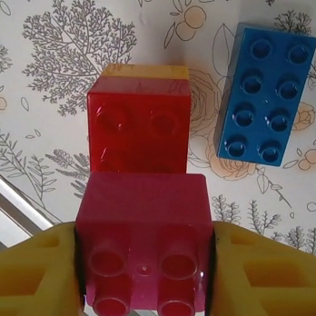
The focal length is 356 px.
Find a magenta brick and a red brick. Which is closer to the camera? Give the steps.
Magenta brick: pixel (143, 243), depth ≈ 8.1 cm
Red brick: pixel (139, 121), depth ≈ 11.1 cm
Compare the depths: 8.1 < 11.1
Answer: magenta brick
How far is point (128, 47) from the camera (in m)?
0.178
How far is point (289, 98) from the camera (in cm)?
15.6
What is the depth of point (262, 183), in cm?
19.7
